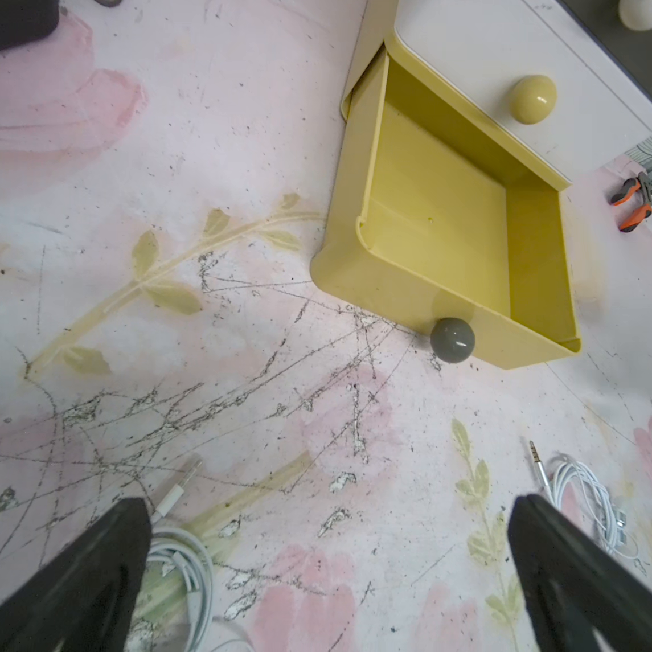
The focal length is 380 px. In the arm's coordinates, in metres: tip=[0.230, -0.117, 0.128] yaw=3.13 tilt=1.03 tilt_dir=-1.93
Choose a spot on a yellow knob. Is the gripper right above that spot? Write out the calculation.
Yellow knob: at (536, 90)
Spot straight below the gripper: (215, 514)
Offset right in the image ≈ 0.148 m
Offset up in the image ≈ 0.232 m
Image right, in the arm's axes = (cos(yaw), sin(yaw)) = (cos(3.13), sin(3.13)) = (-1.000, 0.012)
Image up, in the arm's axes = (-sin(yaw), cos(yaw)) = (-0.012, -1.000)
Move = offset right · image right + offset up · image up = 0.148 · (-1.000, 0.012) + 0.232 · (-0.012, -1.000) = (-0.151, -0.230) m
Target = tip + move = (0.230, -0.117) + (-0.151, -0.230) = (0.079, -0.347) m
Distance to move = √((-0.151)² + (-0.230)²) = 0.275 m
Lined up (within 0.02 m)? 0.275 ≥ 0.02, so no
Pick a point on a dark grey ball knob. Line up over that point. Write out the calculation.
Dark grey ball knob: at (452, 335)
Spot straight below the gripper: (215, 514)
Offset right in the image ≈ 0.131 m
Offset up in the image ≈ 0.097 m
Image right, in the arm's axes = (cos(yaw), sin(yaw)) = (cos(3.13), sin(3.13)) = (-1.000, 0.012)
Image up, in the arm's axes = (-sin(yaw), cos(yaw)) = (-0.012, -1.000)
Move = offset right · image right + offset up · image up = 0.131 · (-1.000, 0.012) + 0.097 · (-0.012, -1.000) = (-0.132, -0.095) m
Target = tip + move = (0.230, -0.117) + (-0.132, -0.095) = (0.098, -0.212) m
Distance to move = √((-0.132)² + (-0.095)²) = 0.163 m
Lined up before the move (within 0.02 m)? 0.163 ≥ 0.02, so no
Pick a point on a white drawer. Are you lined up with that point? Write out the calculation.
White drawer: at (491, 31)
Spot straight below the gripper: (215, 514)
Offset right in the image ≈ 0.108 m
Offset up in the image ≈ 0.254 m
Image right, in the arm's axes = (cos(yaw), sin(yaw)) = (cos(3.13), sin(3.13)) = (-1.000, 0.012)
Image up, in the arm's axes = (-sin(yaw), cos(yaw)) = (-0.012, -1.000)
Move = offset right · image right + offset up · image up = 0.108 · (-1.000, 0.012) + 0.254 · (-0.012, -1.000) = (-0.111, -0.253) m
Target = tip + move = (0.230, -0.117) + (-0.111, -0.253) = (0.119, -0.370) m
Distance to move = √((-0.111)² + (-0.253)²) = 0.276 m
Lined up (within 0.02 m)? 0.276 ≥ 0.02, so no
